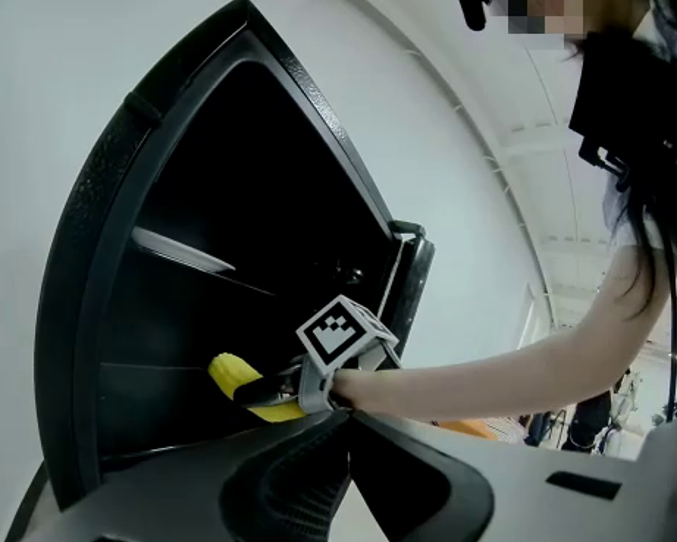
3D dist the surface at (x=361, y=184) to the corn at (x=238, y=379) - 0.29 metres
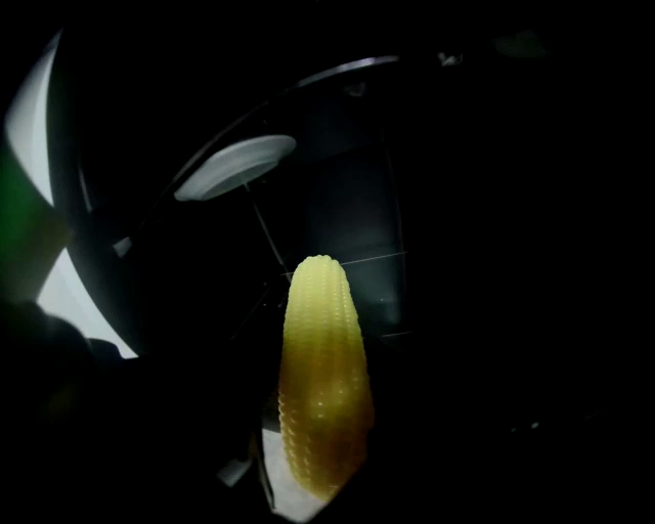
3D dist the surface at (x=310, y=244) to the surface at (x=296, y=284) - 0.23 metres
